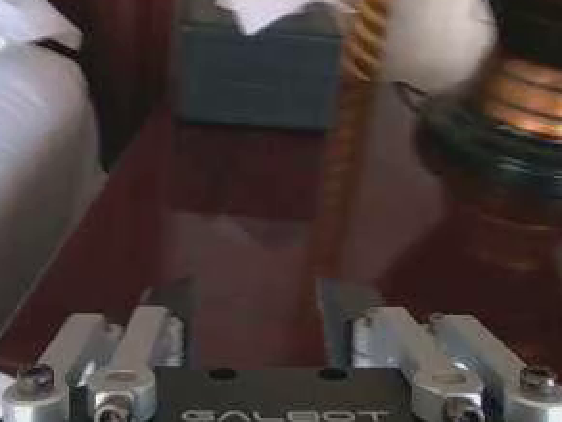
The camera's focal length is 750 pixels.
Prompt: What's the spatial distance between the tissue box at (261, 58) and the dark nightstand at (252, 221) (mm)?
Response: roughly 149 millimeters

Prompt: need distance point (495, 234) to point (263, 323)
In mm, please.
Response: roughly 190 millimeters

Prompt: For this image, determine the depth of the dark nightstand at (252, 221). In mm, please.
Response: roughly 498 millimeters

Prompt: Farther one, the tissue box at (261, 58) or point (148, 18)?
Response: point (148, 18)

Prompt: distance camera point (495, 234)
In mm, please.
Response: roughly 525 millimeters

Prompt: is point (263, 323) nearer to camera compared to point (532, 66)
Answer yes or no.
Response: yes

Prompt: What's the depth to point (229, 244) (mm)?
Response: roughly 474 millimeters

